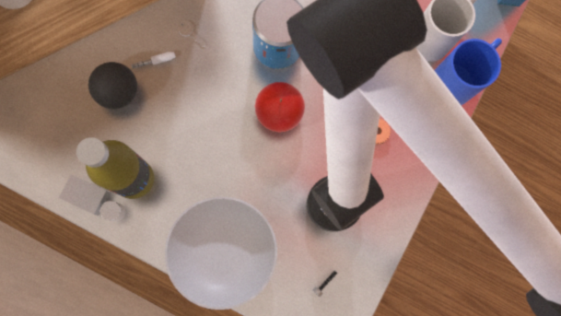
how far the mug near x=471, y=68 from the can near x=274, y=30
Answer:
~31.3cm
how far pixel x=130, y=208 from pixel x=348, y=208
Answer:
~33.8cm
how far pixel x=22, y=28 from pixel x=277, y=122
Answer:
~40.2cm
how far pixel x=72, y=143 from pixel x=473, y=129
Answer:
~64.5cm
